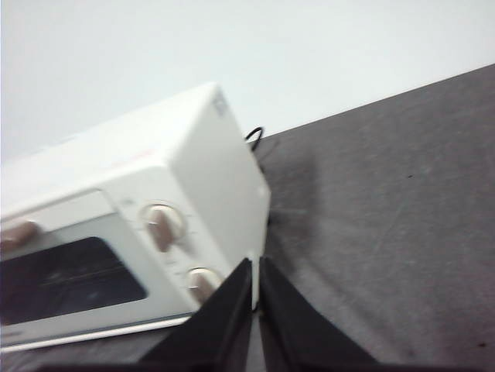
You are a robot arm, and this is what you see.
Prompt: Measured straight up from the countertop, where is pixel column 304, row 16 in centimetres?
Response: 19.7 cm.

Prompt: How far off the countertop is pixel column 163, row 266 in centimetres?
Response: 10.6 cm.

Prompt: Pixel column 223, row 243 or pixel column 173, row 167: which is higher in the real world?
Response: Pixel column 173, row 167.

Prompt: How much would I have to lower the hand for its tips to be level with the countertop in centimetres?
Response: 20.2 cm.

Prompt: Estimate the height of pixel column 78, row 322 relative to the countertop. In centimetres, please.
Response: 4.5 cm.

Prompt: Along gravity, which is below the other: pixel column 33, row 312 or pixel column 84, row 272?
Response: Pixel column 33, row 312.

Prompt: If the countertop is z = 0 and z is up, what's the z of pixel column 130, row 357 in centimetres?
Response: 0.0 cm.

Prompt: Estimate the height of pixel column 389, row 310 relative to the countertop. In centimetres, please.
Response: 0.0 cm.

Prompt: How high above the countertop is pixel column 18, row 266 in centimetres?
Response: 13.6 cm.

